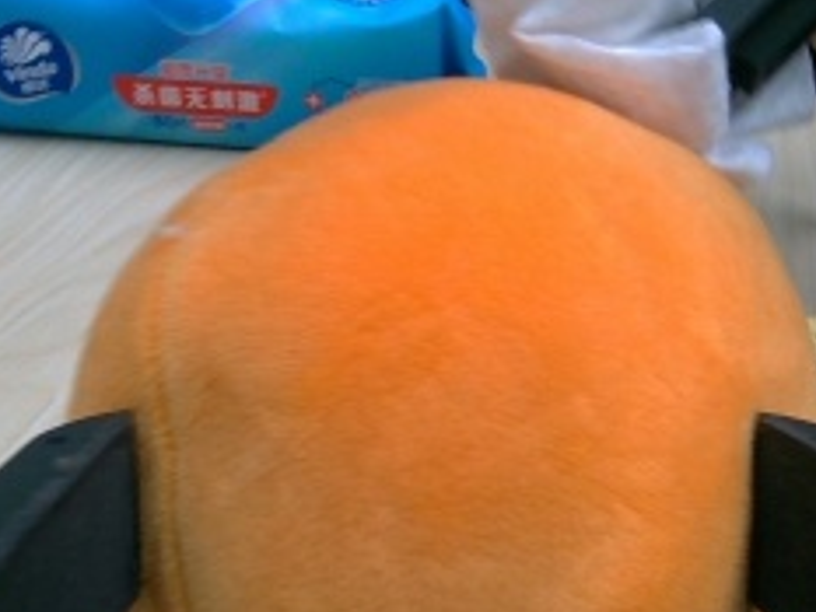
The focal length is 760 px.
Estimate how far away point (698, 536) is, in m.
0.084
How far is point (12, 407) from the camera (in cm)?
20.2
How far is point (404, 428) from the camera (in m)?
0.082
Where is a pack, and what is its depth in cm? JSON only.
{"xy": [190, 50], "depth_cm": 27.2}
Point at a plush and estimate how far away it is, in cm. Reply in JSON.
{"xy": [453, 438], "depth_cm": 8.2}
